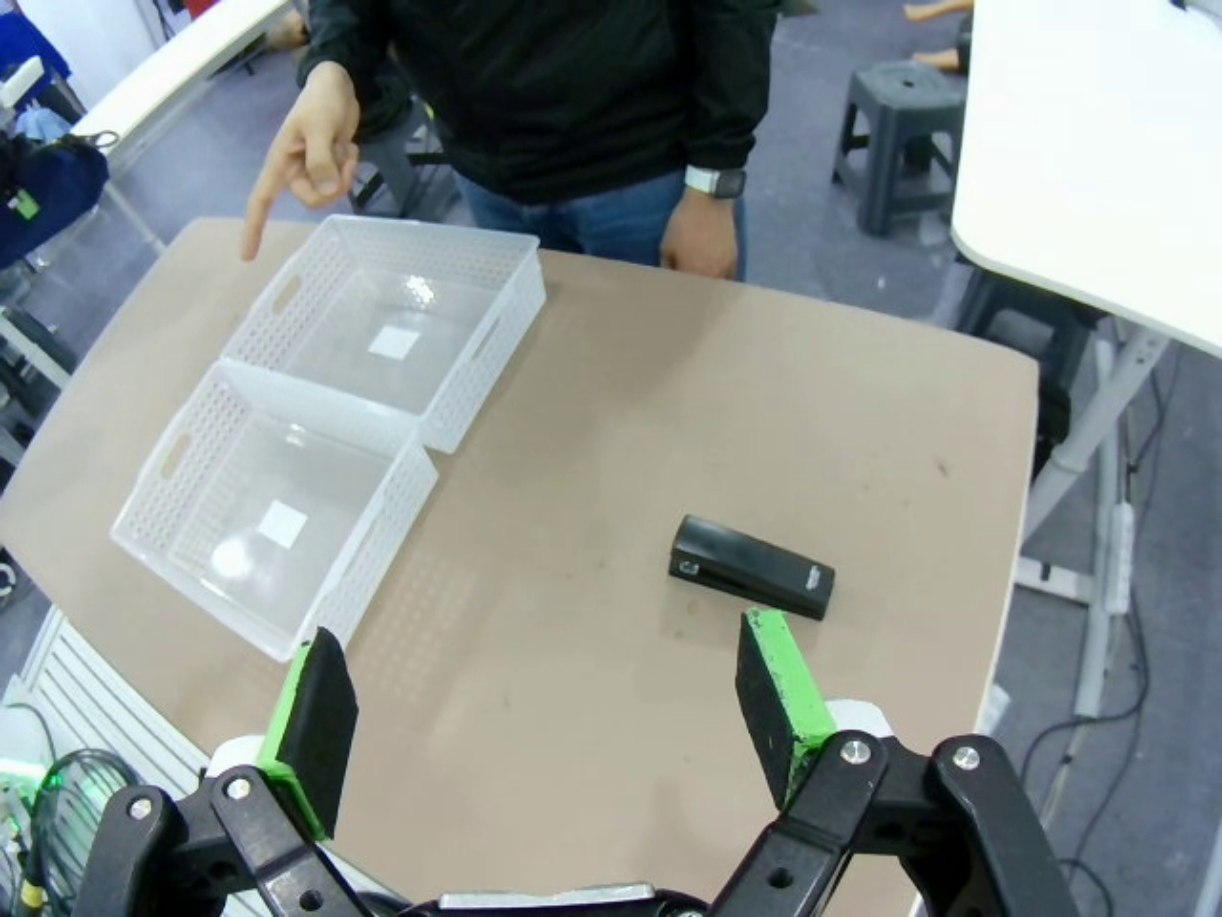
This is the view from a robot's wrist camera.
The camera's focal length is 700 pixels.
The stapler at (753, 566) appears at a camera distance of 17.9 in.
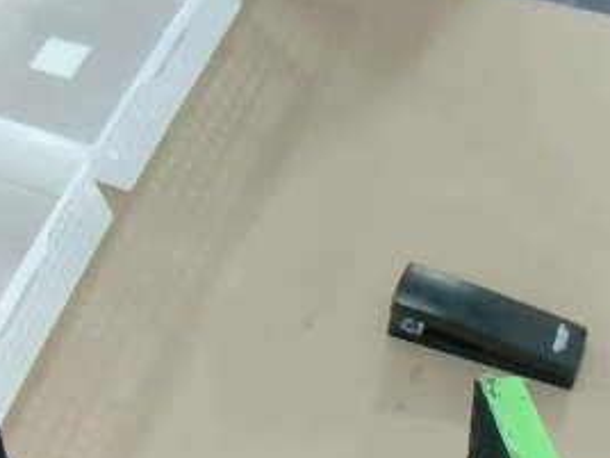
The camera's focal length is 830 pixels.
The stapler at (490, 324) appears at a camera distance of 17.8 in.
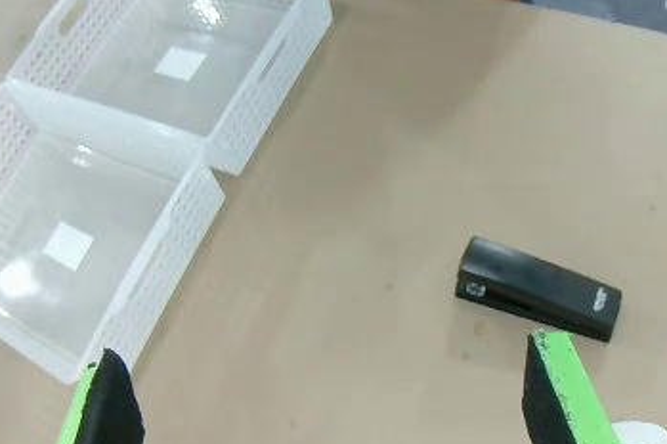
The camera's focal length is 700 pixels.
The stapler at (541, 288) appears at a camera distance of 17.9 in.
